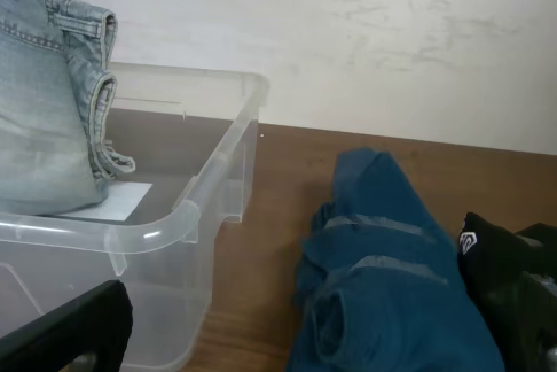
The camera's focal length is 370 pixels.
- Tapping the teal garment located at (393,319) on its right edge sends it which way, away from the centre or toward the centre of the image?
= toward the centre
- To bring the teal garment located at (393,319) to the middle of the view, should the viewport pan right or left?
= right
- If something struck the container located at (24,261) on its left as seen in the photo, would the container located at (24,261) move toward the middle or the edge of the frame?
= the middle
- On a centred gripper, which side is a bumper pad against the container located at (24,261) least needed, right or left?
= right
